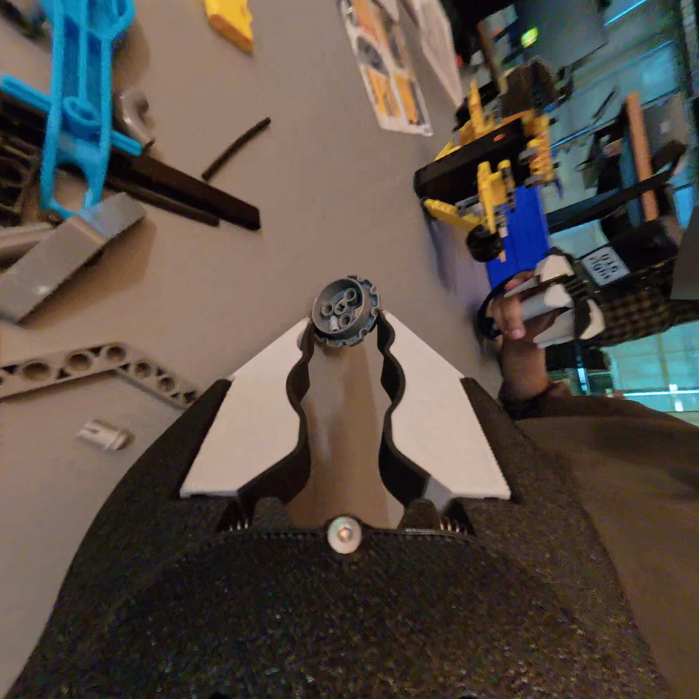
Q1. Estimate how far from the lens the spot at pixel 22,409 is. No need to be exact.
A1. The depth is 7 cm.

Q2. Estimate how far from the lens the spot at pixel 461,236 is. No need to be exact.
A2. The depth is 46 cm.

Q3. Estimate how far from the lens the spot at pixel 104,473 is. No need to be exact.
A3. The depth is 8 cm.

Q4. Estimate how far from the lens the spot at pixel 661,157 is. No need to be exact.
A4. The depth is 125 cm.

Q5. Estimate how far from the lens the spot at pixel 423,280 is. No need to be exact.
A5. The depth is 30 cm.

Q6. Estimate how far from the lens the spot at pixel 227,61 is. No need to be exact.
A6. The depth is 14 cm.

